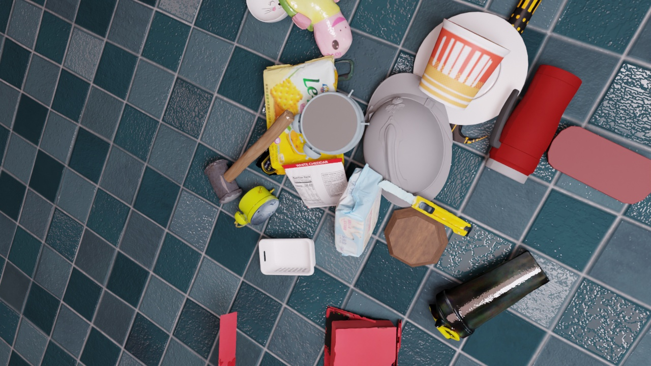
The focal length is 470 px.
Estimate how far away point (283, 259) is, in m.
1.022
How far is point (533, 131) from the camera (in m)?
0.788
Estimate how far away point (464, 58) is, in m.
0.758
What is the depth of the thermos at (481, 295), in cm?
87.8
